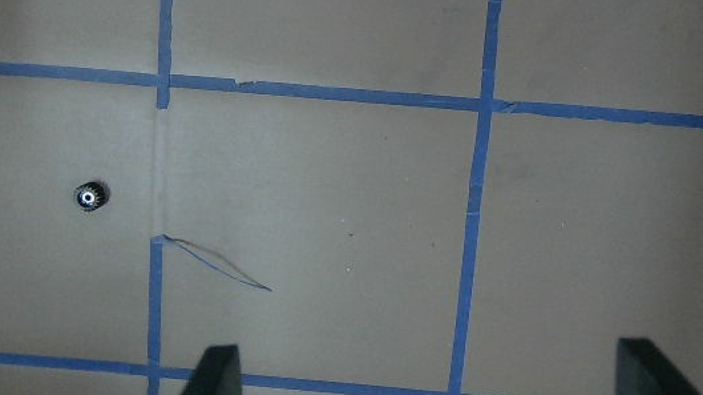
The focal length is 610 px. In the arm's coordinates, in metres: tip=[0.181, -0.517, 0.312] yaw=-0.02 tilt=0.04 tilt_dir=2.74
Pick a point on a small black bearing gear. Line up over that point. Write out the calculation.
Small black bearing gear: at (91, 196)
Spot straight below the gripper: (412, 176)
Error right in the picture ≈ -0.250 m
Error up in the picture ≈ -0.012 m
Picture right, in the arm's axes = (cos(yaw), sin(yaw)) = (cos(-0.02), sin(-0.02)) = (1.000, -0.020)
Picture up, in the arm's axes = (-sin(yaw), cos(yaw)) = (0.020, 1.000)
Move = error right * picture right + error up * picture up = -0.250 * (1.000, -0.020) + (-0.012) * (0.020, 1.000) = (-0.250, -0.007) m
New position = tip + move = (0.181, -0.517) + (-0.250, -0.007) = (-0.069, -0.524) m
Length of the move = sqrt((-0.250)^2 + (-0.007)^2) = 0.250 m
Lined up already (within 0.02 m)? 0.250 >= 0.02, so no
